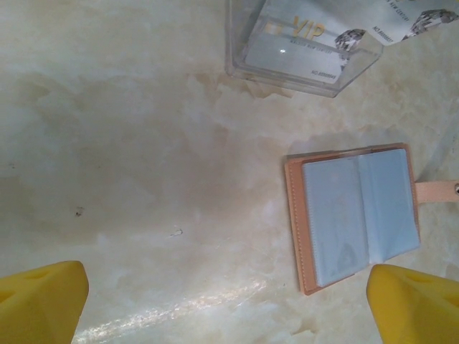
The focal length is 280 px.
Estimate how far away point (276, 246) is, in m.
0.21
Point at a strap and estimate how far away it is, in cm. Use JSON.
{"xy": [429, 191], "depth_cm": 29.0}
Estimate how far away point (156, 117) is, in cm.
17.3
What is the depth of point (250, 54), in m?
0.19
